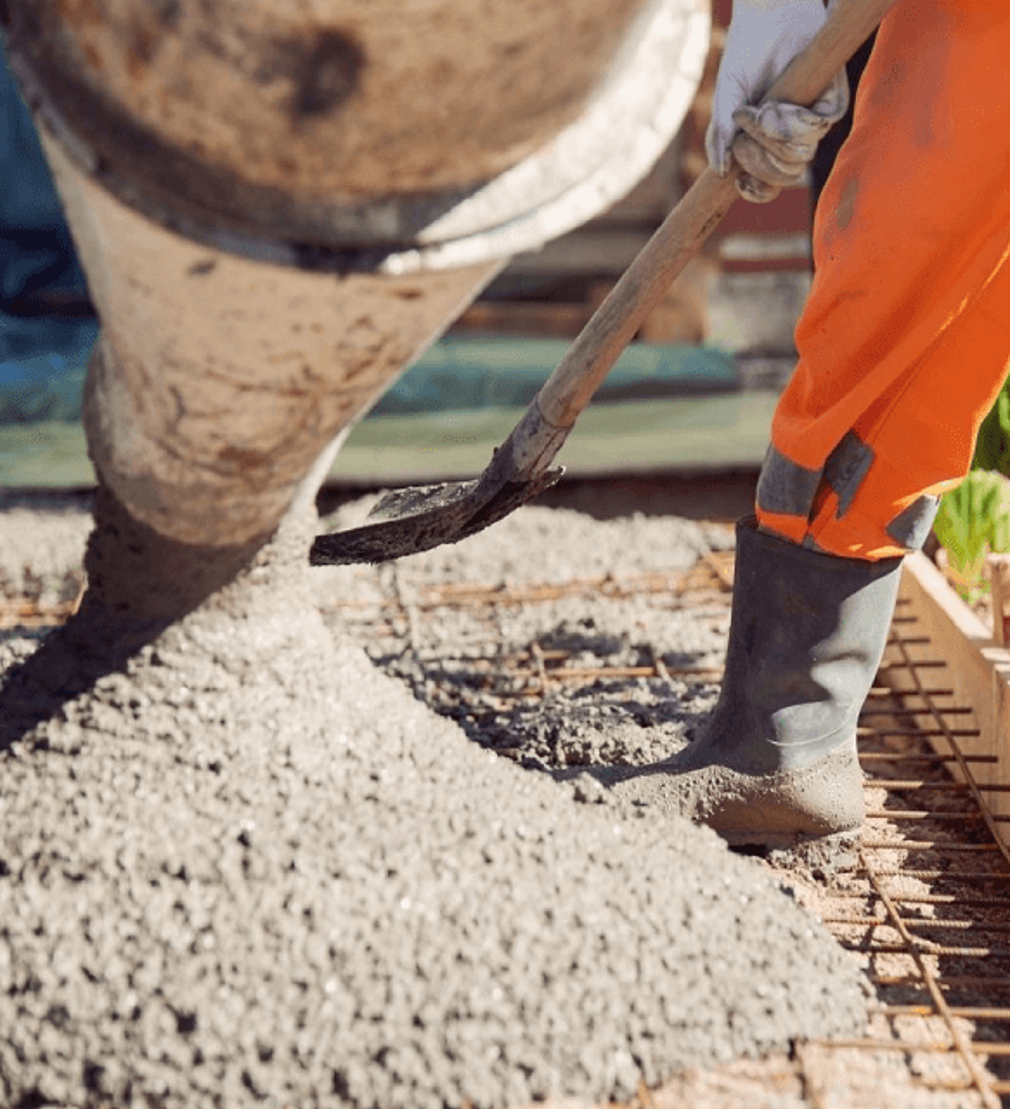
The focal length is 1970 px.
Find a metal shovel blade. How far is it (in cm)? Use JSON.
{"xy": [427, 518], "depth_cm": 209.7}
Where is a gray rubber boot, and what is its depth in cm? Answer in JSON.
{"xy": [780, 702], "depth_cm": 197.3}
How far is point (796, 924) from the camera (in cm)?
176.1
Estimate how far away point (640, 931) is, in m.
1.679
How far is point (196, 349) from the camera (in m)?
1.462
